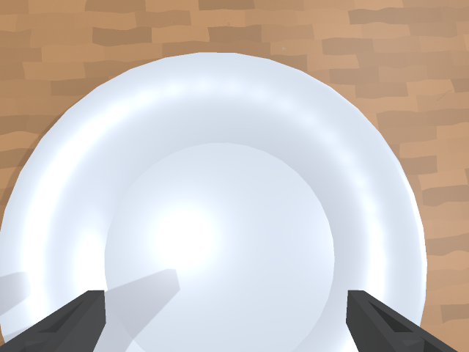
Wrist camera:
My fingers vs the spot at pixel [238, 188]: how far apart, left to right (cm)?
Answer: I'd say 0.6 centimetres to the right.
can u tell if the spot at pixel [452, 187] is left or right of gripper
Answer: For the spot at pixel [452, 187], it's right.
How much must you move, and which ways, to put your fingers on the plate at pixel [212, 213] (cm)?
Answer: Looks like 0.7 centimetres to the left, 0.2 centimetres up and 8.5 centimetres forward.
